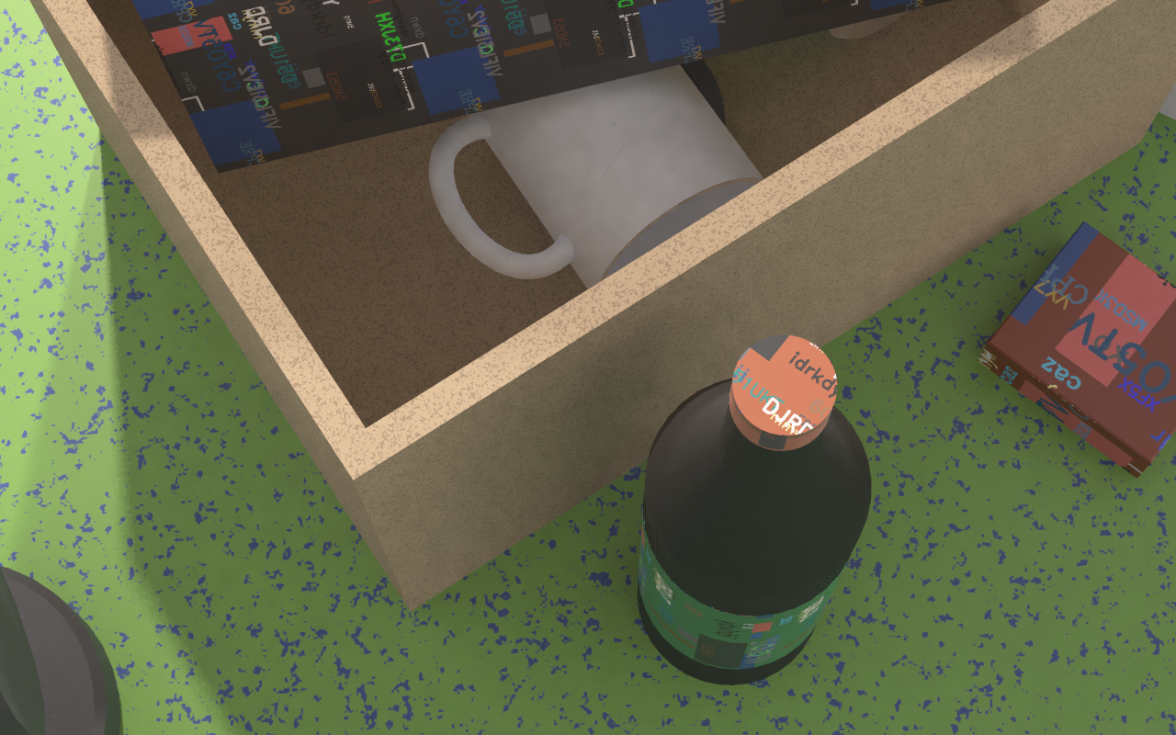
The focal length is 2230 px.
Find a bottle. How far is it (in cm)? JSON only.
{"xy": [750, 514], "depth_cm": 70.4}
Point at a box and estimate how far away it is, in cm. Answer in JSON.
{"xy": [1096, 348], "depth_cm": 92.8}
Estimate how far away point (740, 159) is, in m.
0.873
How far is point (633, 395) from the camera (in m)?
0.835
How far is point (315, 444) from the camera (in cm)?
82.0
